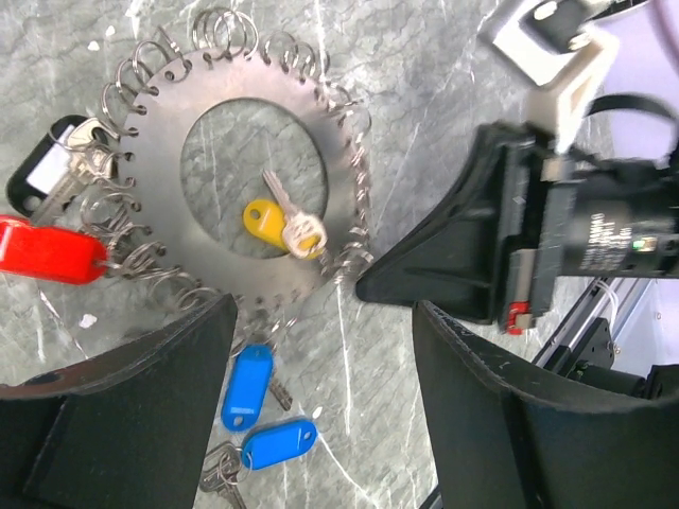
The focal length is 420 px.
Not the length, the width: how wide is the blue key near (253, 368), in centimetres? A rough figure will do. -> 2 centimetres.
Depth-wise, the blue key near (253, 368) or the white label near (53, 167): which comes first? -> The white label.
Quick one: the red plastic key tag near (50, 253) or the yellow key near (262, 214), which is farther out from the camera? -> The yellow key.
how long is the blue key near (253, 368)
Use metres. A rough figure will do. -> 0.05 metres.
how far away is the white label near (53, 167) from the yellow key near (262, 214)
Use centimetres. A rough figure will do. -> 10 centimetres.
